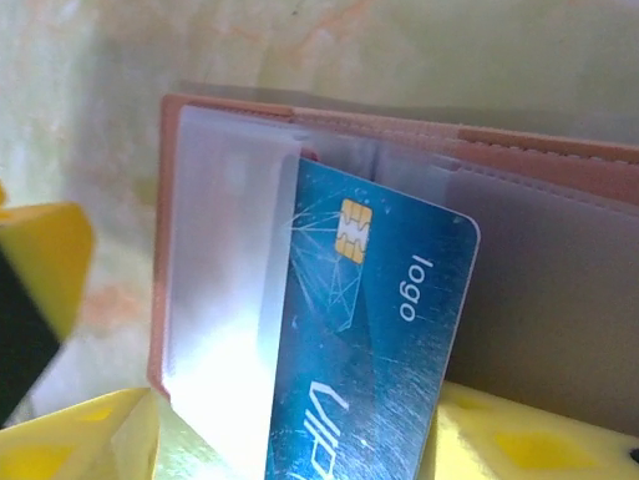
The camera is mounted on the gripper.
> vertical gripper-frame offset to the card holder at (x=569, y=166)? A rough figure will do. Answer in a sentence.
In the wrist view, the vertical jog that puts the tool tip in line with the card holder at (x=569, y=166) is 5 cm up.
> In this wrist-cam shot, is the blue card at (x=356, y=340) on the left or the right side of the fingers? Answer in a sentence.
The side of the gripper that the blue card at (x=356, y=340) is on is the right.
